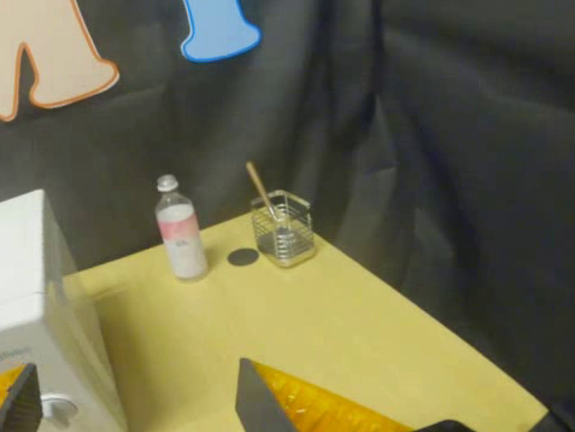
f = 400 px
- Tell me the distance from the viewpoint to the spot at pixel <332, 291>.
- 56.8 cm.
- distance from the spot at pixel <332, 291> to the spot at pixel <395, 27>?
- 62.0 cm.
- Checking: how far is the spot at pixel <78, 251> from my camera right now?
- 62.3 cm.
